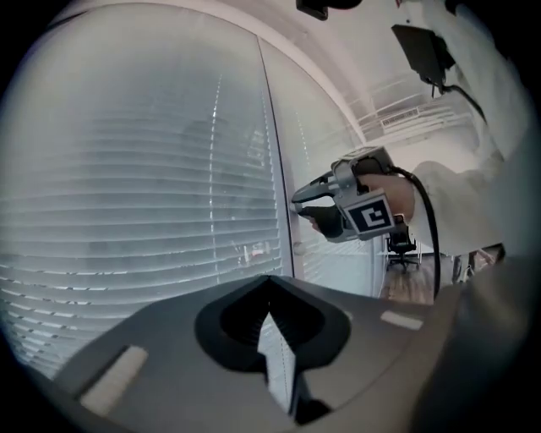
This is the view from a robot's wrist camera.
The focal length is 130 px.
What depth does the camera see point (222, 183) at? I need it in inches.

7.7 inches

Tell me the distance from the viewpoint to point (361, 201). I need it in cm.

12.5 centimetres

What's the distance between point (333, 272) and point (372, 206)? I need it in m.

0.339 metres

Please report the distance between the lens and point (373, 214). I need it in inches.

4.9 inches

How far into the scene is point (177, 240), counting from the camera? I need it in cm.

14.8 centimetres

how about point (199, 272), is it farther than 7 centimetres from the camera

yes

